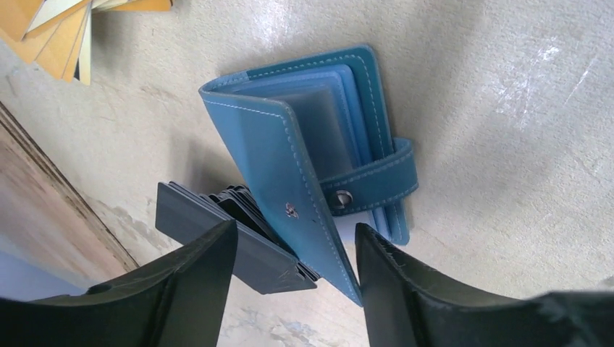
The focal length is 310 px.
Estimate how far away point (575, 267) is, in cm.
14.7
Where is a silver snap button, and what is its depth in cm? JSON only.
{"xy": [339, 200], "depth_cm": 12.2}
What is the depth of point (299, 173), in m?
0.103
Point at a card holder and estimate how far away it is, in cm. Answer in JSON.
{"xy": [297, 155], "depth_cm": 9.7}
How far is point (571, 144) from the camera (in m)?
0.113
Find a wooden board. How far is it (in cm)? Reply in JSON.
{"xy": [52, 227], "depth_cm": 32.2}
